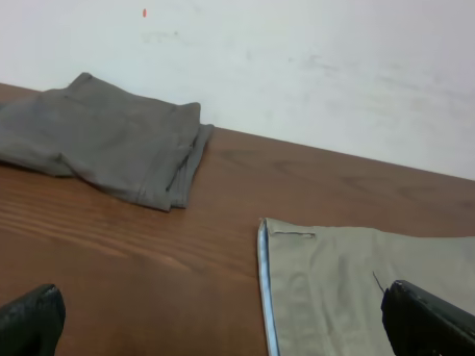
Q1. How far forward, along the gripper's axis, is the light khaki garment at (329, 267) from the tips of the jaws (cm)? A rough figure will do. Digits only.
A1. 21

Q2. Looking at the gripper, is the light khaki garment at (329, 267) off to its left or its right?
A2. right

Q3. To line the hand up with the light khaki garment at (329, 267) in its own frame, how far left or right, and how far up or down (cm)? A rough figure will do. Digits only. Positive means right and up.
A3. (11, -16)

